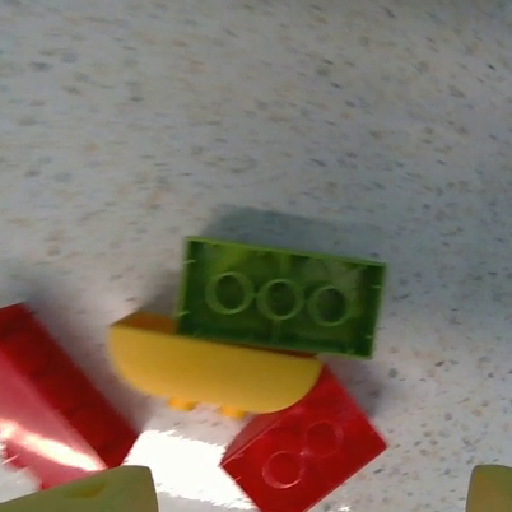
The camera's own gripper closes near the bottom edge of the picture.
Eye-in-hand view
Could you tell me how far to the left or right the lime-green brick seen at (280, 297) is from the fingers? left: 0.009 meters
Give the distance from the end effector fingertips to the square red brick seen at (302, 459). roughly 0.072 meters
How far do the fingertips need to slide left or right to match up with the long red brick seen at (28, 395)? left: 0.082 meters
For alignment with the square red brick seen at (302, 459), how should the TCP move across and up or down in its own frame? left: 0.002 meters and down: 0.045 meters
